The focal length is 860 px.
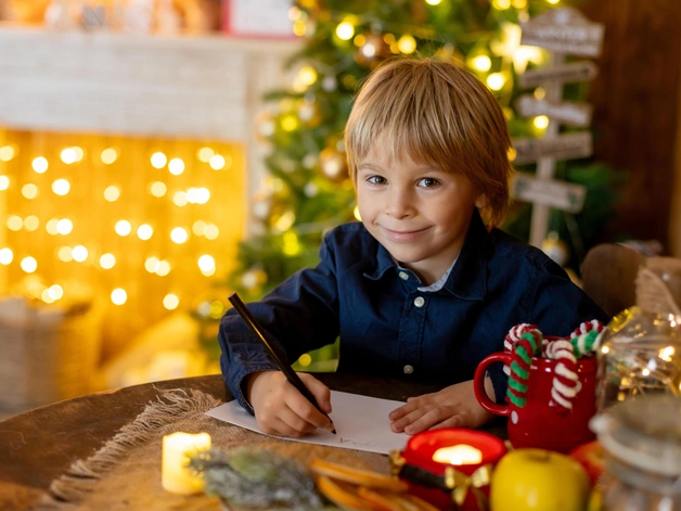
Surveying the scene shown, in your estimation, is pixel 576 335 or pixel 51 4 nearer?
pixel 576 335

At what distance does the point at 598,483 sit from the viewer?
715 mm

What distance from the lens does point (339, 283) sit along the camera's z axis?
126 centimetres

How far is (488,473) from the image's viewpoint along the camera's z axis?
701 millimetres

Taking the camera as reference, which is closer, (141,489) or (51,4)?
(141,489)

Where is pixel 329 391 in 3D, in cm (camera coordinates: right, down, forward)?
(-1, 15, 97)

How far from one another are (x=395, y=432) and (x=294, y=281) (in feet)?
1.28

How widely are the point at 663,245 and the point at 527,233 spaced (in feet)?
2.06

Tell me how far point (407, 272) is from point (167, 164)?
7.38 feet

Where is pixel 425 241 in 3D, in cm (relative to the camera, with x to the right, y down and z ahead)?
(11, -2, 115)

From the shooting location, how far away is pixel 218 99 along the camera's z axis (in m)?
2.81

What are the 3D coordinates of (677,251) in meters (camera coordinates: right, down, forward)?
(0.93, -0.01, 2.37)

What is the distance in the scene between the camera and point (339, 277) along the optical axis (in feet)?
4.15

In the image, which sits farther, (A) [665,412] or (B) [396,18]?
(B) [396,18]

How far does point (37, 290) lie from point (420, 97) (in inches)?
90.2

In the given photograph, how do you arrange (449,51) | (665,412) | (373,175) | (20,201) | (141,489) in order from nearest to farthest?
(665,412)
(141,489)
(373,175)
(449,51)
(20,201)

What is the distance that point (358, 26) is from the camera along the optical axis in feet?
7.52

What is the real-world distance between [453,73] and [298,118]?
1349 millimetres

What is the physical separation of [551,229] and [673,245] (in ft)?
1.24

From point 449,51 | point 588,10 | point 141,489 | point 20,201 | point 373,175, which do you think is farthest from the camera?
point 20,201

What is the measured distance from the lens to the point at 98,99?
2.92 m

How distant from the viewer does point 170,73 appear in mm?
2832

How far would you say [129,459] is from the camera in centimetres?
85
